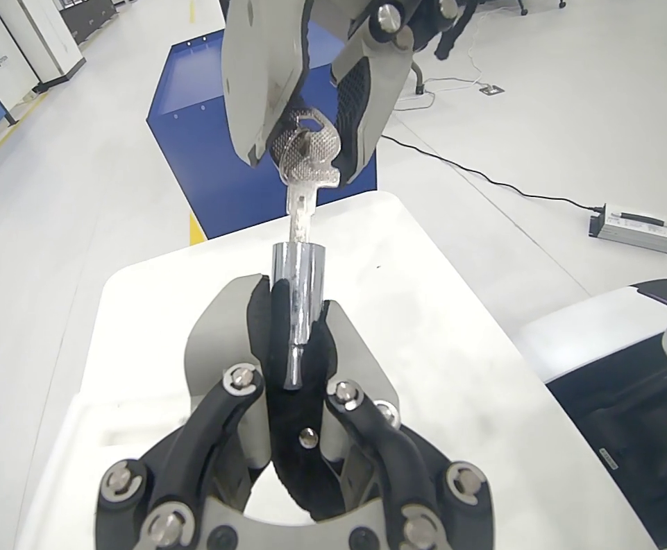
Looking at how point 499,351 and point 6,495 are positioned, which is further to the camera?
point 6,495

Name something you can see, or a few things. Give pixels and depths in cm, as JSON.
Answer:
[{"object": "silver cylinder lock", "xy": [296, 277], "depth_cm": 11.2}, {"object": "silver key", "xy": [310, 145], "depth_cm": 11.8}]

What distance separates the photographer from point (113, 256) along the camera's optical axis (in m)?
1.661

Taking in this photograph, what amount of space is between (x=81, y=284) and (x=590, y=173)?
99.36 inches

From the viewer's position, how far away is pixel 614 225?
4.306ft

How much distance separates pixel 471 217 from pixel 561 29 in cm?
267.2

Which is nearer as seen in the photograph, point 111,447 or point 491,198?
point 111,447

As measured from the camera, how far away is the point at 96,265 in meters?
1.630

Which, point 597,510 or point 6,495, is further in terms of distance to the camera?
point 6,495

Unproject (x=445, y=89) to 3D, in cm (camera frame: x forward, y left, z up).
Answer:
(245.2, -76.7, 126.8)

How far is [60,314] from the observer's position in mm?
1414

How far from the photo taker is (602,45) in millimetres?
2684

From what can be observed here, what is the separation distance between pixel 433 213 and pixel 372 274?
1167 mm

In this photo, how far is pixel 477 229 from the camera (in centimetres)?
149.3

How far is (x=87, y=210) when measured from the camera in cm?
203.0

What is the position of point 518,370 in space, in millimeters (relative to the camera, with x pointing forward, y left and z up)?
(400, -218, -113)

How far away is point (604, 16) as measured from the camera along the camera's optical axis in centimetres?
313.3

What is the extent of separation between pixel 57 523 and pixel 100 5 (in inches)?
315.75
